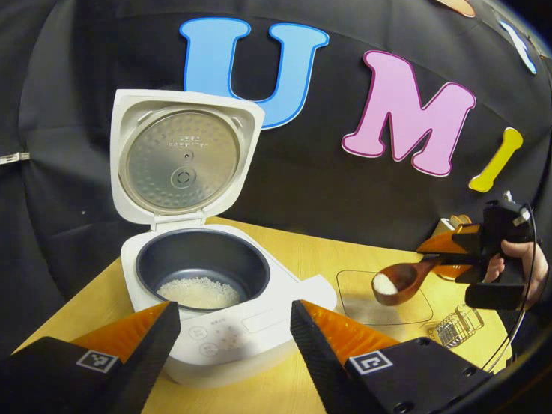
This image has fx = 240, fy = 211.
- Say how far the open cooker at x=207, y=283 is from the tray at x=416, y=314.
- The actual distance between the open cooker at x=207, y=283 and the tray at x=416, y=314 is close to 50.6 cm.
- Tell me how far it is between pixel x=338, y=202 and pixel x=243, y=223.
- The distance from pixel x=338, y=202 to pixel x=243, y=223 is 29.4 cm.
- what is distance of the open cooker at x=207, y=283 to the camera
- The open cooker at x=207, y=283 lies at roughly 42.0 cm from the camera.
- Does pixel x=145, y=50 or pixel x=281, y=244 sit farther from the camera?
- Of pixel x=145, y=50 and pixel x=281, y=244, the more remote from the camera is pixel x=281, y=244.
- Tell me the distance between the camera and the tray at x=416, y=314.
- Along the camera's viewing axis, the tray at x=416, y=314 is 46.7 cm out.
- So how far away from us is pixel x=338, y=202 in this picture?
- Seen from the camera, pixel x=338, y=202 lies at a depth of 66.1 cm.
